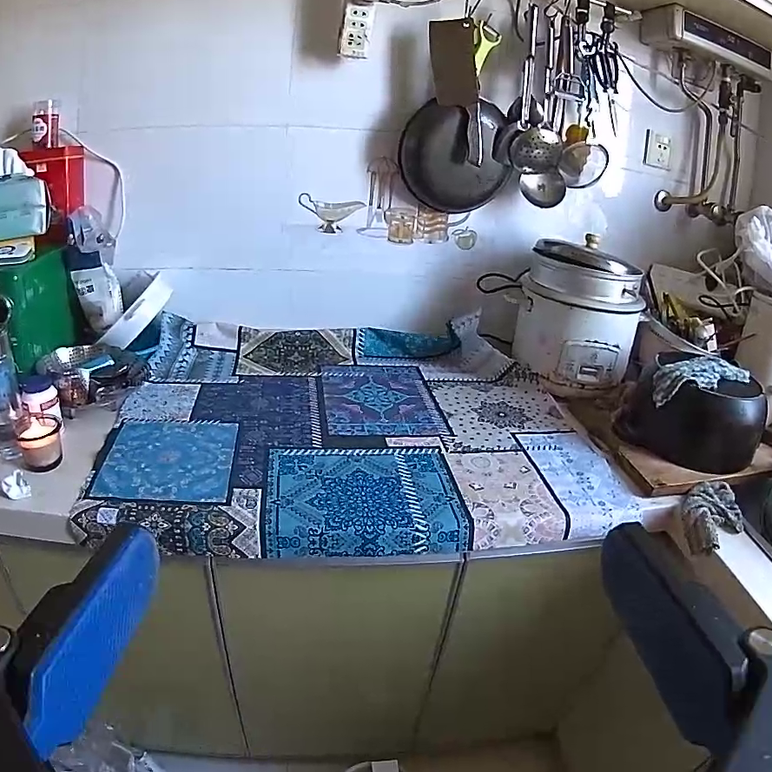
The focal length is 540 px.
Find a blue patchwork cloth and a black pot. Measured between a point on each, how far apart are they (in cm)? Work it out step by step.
Blue patchwork cloth: at (345, 460), depth ~ 74.2 cm
Black pot: at (701, 412), depth ~ 70.8 cm
Difference in the image plane ~ 53.8 cm
Depth difference = 74.2 - 70.8 = 3.4 cm
Distance = sqrt(difference in the image plane**2 + depth difference**2) = sqrt(53.8**2 + 3.4**2) = 53.9 cm
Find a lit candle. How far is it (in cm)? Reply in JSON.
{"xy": [41, 436], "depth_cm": 61.5}
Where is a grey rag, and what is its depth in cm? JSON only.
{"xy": [714, 512], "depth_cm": 63.6}
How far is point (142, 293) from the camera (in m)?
0.858
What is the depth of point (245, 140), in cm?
92.4
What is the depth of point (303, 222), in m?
1.008
